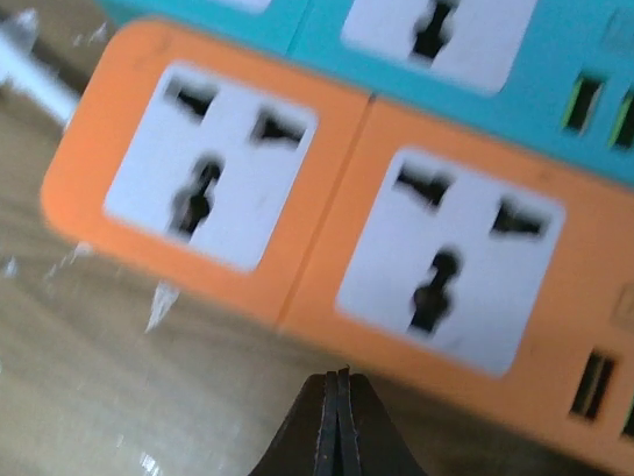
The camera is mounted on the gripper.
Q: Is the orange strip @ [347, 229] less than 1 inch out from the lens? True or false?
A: False
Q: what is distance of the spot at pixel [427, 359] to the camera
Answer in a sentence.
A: In camera coordinates, the spot at pixel [427, 359] has a depth of 3.2 inches.
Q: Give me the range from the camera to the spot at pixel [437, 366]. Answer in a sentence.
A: The spot at pixel [437, 366] has a depth from the camera of 3.2 inches.
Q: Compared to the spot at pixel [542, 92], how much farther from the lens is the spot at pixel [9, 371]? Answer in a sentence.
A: The difference in camera distance, the spot at pixel [9, 371] minus the spot at pixel [542, 92], is 1.4 inches.
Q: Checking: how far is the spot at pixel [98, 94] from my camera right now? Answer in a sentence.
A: The range from the camera to the spot at pixel [98, 94] is 3.7 inches.
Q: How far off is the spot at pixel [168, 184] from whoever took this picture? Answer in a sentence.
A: The scene depth at the spot at pixel [168, 184] is 3.5 inches.
